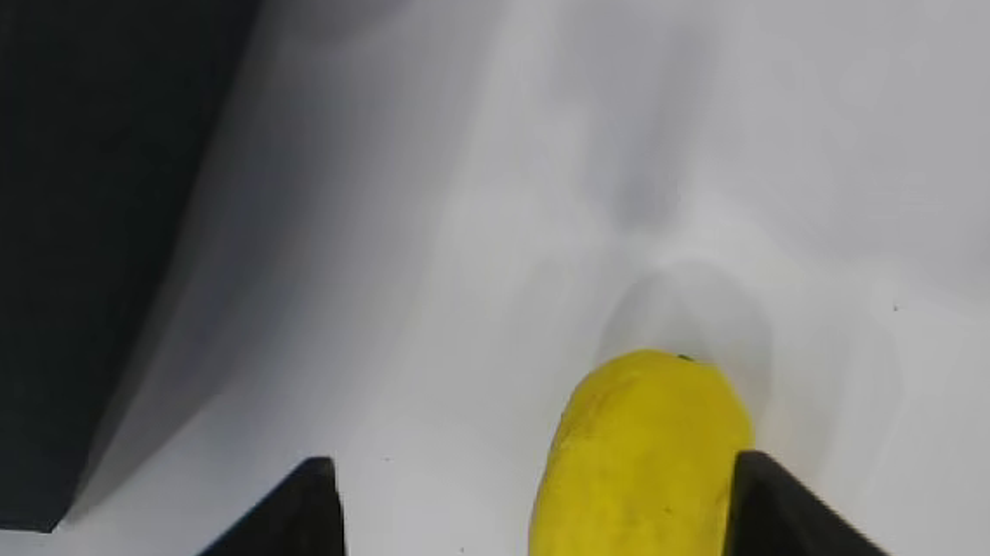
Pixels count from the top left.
### hand lined up w/ the lemon to within 2 cm? Return a boolean.
false

### Where along the depth axis is the lemon, counting from the camera? In cm, please. No need to be exact. Reply in plain English.
From where the picture was taken, the lemon is about 17 cm away.

